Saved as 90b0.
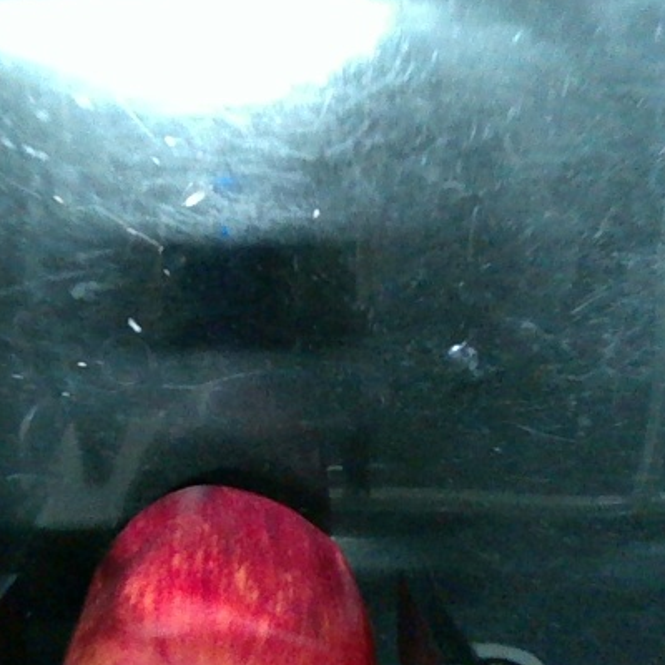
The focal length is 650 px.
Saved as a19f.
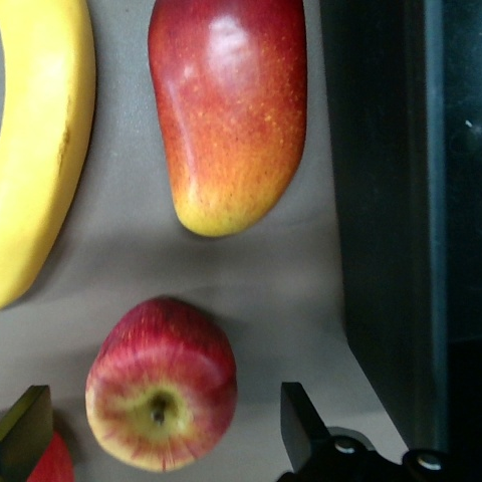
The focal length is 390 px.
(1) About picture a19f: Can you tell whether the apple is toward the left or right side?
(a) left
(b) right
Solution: a
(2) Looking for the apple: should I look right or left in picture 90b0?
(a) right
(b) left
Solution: b
